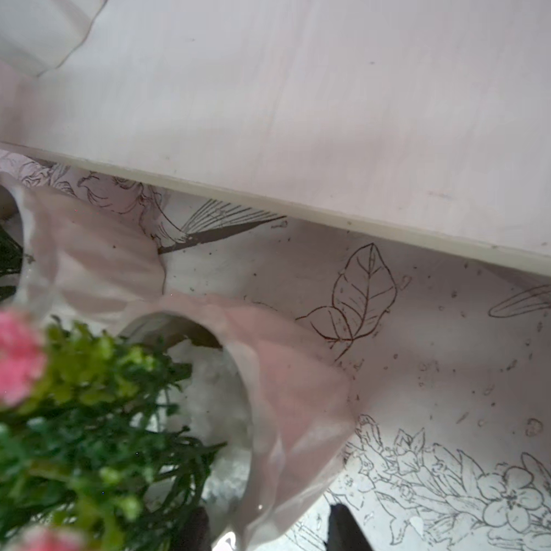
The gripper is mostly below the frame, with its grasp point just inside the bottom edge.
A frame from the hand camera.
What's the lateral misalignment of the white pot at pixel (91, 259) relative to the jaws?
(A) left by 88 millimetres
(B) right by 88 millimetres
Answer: (A)
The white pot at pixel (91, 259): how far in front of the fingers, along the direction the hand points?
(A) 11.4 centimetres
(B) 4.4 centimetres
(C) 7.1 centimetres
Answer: (A)
